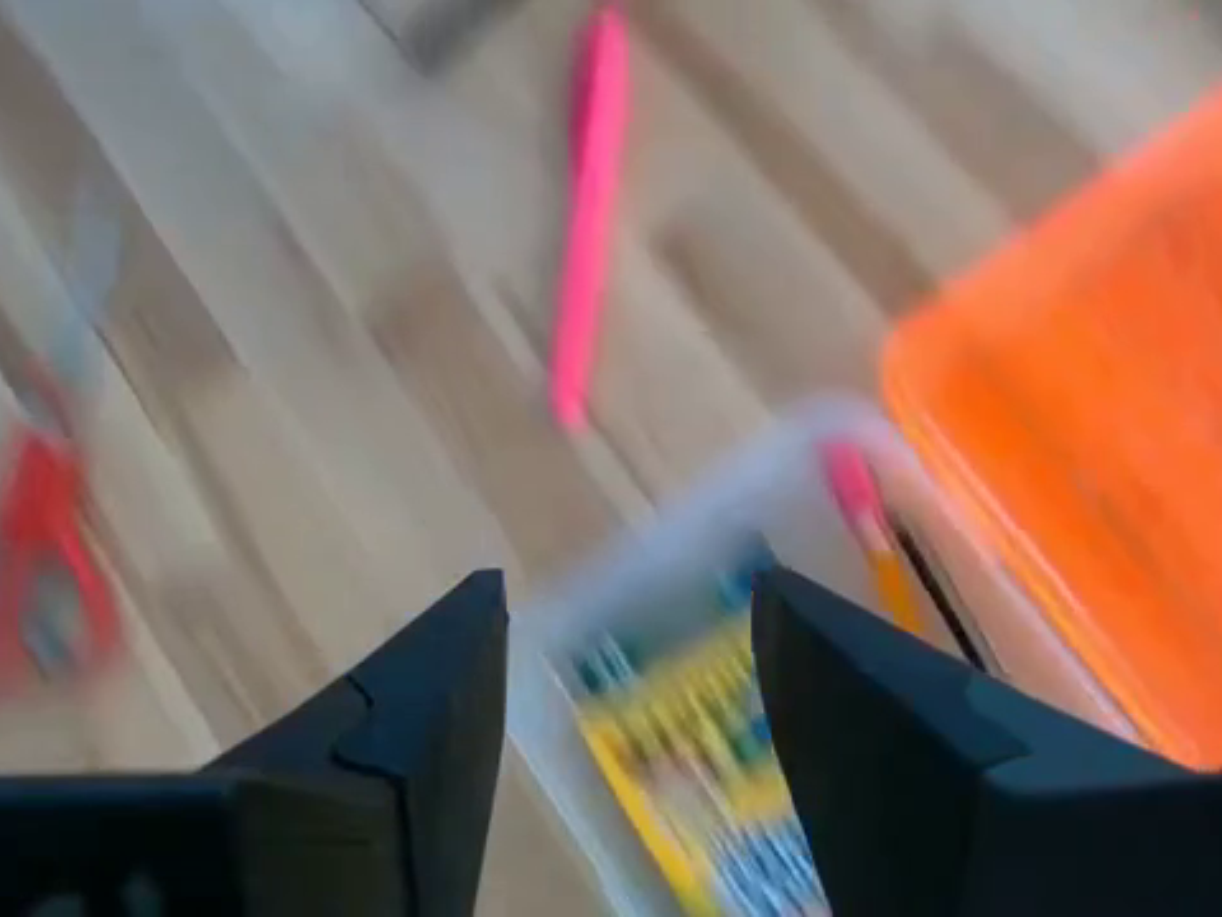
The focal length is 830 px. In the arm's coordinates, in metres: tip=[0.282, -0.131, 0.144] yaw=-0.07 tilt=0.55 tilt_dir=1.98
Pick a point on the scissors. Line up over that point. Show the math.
Scissors: pixel (34, 627)
Spot straight below the gripper: (734, 580)
Offset right in the picture ≈ -0.259 m
Offset up in the picture ≈ -0.020 m
Picture right, in the arm's axes = (cos(yaw), sin(yaw)) = (cos(-0.07), sin(-0.07)) = (0.998, -0.070)
Picture up, in the arm's axes = (-sin(yaw), cos(yaw)) = (0.070, 0.998)
Move = offset right * picture right + offset up * picture up = -0.259 * (0.998, -0.070) + (-0.020) * (0.070, 0.998) = (-0.260, -0.002) m
New position = tip + move = (0.282, -0.131) + (-0.260, -0.002) = (0.022, -0.133) m
Distance to move = sqrt((-0.260)^2 + (-0.002)^2) = 0.260 m
Lined up to begin with (within 0.02 m)? 0.260 >= 0.02, so no
